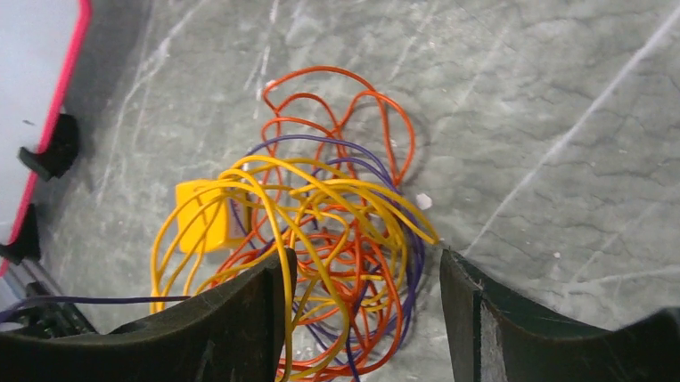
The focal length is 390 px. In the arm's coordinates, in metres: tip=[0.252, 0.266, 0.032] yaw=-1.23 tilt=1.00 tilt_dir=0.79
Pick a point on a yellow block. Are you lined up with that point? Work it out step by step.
Yellow block: pixel (224, 238)
Where the gripper would land if lowered vertically: (379, 258)
Gap right in the picture ≈ -0.103 m
Gap up in the picture ≈ 0.004 m
Picture right, in the arm's axes = (cos(yaw), sin(yaw)) = (cos(-1.23), sin(-1.23)) = (0.334, -0.942)
Picture up, in the arm's axes = (-sin(yaw), cos(yaw)) = (0.942, 0.334)
Move = gap right × picture right + gap up × picture up = -0.103 × (0.334, -0.942) + 0.004 × (0.942, 0.334) = (-0.031, 0.098) m
New position = tip + move = (0.252, 0.266) + (-0.031, 0.098) = (0.221, 0.364) m
Length of the move = √((-0.031)² + 0.098²) = 0.103 m
Lined up (within 0.02 m)? 0.103 ≥ 0.02, so no
